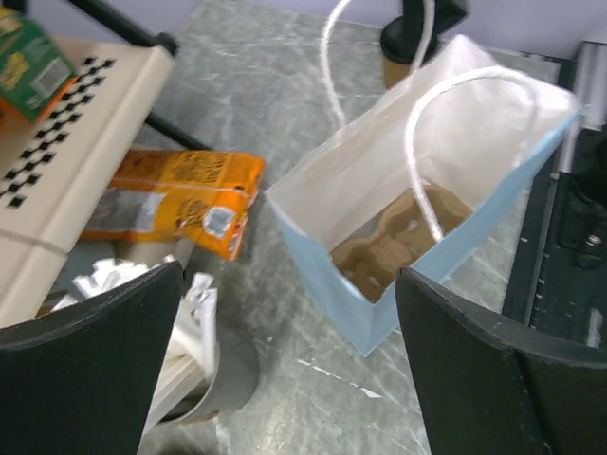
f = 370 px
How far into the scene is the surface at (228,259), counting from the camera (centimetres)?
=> Roughly 48.0 cm.
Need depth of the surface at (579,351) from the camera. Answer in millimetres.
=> Maybe 69 mm.
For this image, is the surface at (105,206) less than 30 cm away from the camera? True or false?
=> False.
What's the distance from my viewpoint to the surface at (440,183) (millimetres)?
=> Maybe 472 mm.
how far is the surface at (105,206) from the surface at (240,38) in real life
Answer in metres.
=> 0.434 m or so.
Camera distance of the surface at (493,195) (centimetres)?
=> Roughly 25.0 cm.
